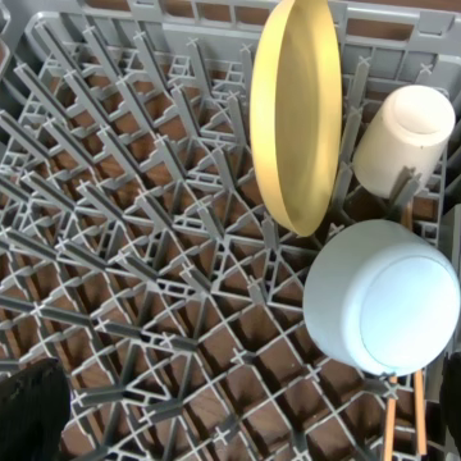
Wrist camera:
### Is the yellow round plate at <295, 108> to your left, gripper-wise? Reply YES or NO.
NO

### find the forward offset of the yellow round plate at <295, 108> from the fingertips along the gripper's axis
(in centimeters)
Estimated 28.1 centimeters.

